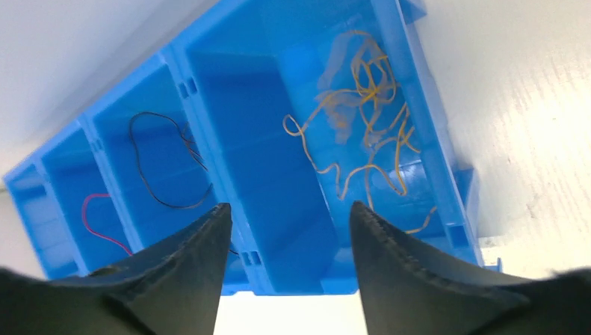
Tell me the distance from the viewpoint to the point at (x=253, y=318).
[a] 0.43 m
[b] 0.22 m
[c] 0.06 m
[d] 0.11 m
[a]
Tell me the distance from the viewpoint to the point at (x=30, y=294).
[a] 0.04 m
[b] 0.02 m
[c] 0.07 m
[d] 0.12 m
[a]
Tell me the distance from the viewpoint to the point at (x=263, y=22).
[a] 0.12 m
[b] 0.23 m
[b]
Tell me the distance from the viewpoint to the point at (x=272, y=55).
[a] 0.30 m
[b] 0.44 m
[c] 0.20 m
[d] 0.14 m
[a]
